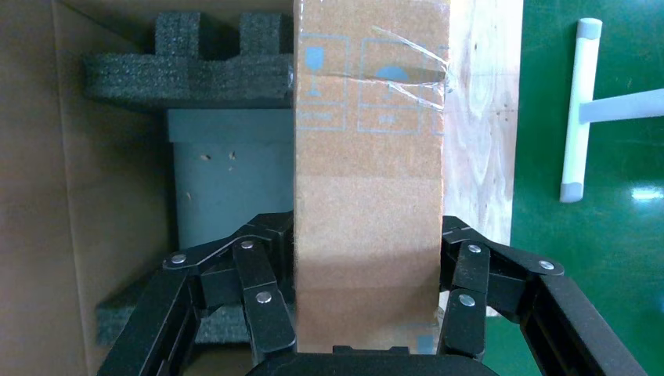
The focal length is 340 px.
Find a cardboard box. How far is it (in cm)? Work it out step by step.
Pixel: (372, 42)
Endpoints: (296, 175), (441, 176)
Size in the image = √((441 − 296)² + (176 − 175)²) = 145 px
Actual size ≈ 5.1 cm
Distance = focal length × actual size / size in the image = 340 × 5.1 / 145 = 12.0 cm
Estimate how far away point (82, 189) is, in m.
0.341
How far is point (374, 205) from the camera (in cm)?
11.9
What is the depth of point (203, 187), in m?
0.447
